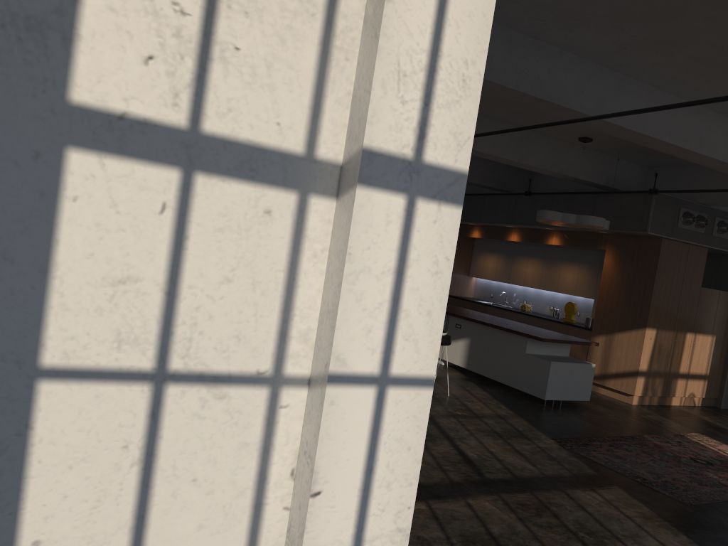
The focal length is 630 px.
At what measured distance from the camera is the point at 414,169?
202 cm

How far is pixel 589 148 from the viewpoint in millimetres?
10142

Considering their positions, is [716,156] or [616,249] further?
[616,249]

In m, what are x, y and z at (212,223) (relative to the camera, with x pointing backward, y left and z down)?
(-1.86, 0.53, -0.19)

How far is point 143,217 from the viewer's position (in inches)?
69.5

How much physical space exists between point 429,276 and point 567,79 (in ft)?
15.4

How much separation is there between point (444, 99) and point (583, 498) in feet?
14.3

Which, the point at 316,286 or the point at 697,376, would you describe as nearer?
the point at 316,286

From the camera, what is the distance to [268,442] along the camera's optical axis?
80.0 inches

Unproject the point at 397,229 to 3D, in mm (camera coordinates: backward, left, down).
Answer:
(-2013, -20, -182)

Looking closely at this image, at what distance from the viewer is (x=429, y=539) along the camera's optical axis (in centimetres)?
413

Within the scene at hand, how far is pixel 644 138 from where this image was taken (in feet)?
22.5

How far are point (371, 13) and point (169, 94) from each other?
0.68 metres

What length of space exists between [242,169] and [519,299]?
1233cm

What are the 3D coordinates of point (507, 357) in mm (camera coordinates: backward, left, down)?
(-9598, -1776, 1074)

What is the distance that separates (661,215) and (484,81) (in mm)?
5263

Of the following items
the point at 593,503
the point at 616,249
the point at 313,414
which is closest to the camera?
the point at 313,414

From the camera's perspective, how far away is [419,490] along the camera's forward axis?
4968mm

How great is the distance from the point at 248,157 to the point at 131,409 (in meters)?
0.81

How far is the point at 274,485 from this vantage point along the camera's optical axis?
2061mm

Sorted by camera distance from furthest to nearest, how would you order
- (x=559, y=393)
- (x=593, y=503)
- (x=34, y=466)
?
(x=559, y=393)
(x=593, y=503)
(x=34, y=466)

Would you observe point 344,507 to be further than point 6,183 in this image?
Yes

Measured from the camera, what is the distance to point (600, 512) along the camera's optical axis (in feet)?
16.7
